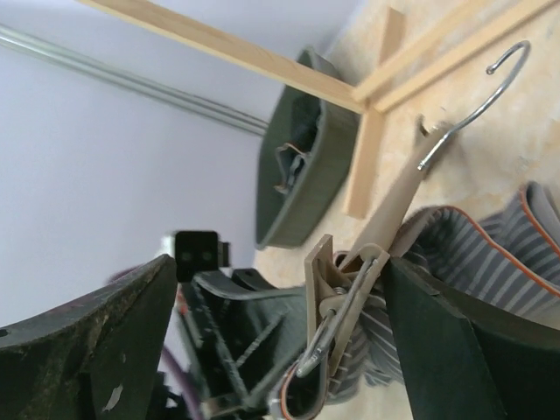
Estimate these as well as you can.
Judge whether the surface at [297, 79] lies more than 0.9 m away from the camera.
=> no
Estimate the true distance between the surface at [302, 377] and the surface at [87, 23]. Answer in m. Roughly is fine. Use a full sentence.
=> The distance from the surface at [302, 377] to the surface at [87, 23] is 0.91 m.
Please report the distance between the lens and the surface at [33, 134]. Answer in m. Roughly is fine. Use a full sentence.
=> The surface at [33, 134] sits 0.81 m from the camera.
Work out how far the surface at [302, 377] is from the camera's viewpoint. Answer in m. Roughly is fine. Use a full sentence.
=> The depth at the surface at [302, 377] is 0.13 m.
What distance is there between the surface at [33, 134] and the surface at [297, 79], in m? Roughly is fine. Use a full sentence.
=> The distance of the surface at [33, 134] from the surface at [297, 79] is about 0.67 m.
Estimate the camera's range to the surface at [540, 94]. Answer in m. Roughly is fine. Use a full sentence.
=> The distance from the camera to the surface at [540, 94] comes out to 0.24 m.
